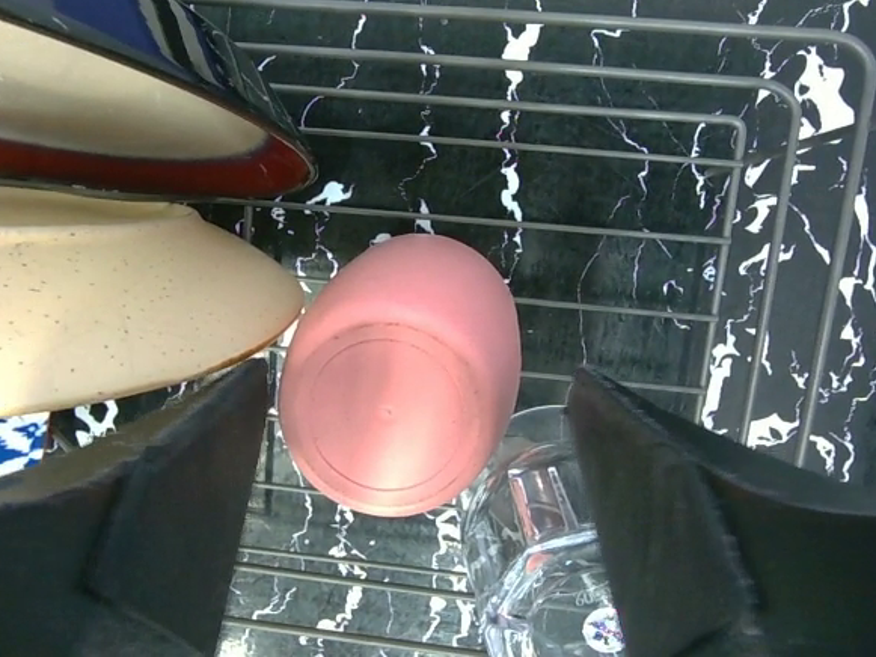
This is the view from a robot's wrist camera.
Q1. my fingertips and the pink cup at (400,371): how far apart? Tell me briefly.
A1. From the end effector fingertips to the pink cup at (400,371) it is 16 millimetres.

